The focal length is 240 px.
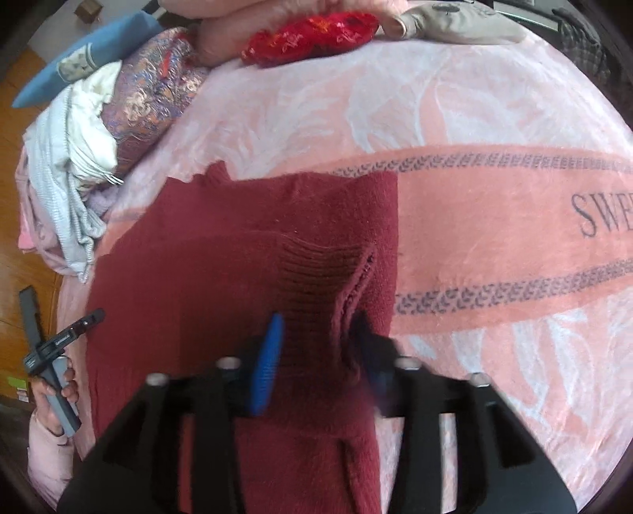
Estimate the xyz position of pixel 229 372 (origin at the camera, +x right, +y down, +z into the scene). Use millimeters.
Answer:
(-29, 38, 72)

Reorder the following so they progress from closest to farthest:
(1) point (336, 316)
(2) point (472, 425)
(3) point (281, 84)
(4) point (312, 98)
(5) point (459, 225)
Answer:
1. (2) point (472, 425)
2. (1) point (336, 316)
3. (5) point (459, 225)
4. (4) point (312, 98)
5. (3) point (281, 84)

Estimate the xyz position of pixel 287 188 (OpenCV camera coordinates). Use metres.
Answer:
(-0.024, -0.057, 0.185)

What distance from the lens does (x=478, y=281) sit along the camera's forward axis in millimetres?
130

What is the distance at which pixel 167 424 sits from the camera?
50mm

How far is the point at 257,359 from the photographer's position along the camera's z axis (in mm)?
80

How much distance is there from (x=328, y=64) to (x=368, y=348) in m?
0.385

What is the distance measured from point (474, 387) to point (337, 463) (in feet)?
0.371

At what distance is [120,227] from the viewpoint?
1.114 ft

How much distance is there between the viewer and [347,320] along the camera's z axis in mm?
116

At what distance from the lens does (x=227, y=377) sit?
6.9 centimetres

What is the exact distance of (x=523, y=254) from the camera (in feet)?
0.403

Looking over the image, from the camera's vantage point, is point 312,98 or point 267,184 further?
point 312,98

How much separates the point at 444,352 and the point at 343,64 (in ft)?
1.217

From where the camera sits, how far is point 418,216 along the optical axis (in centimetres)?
15.9

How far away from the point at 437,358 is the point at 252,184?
0.198 m

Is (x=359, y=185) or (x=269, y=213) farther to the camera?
(x=269, y=213)
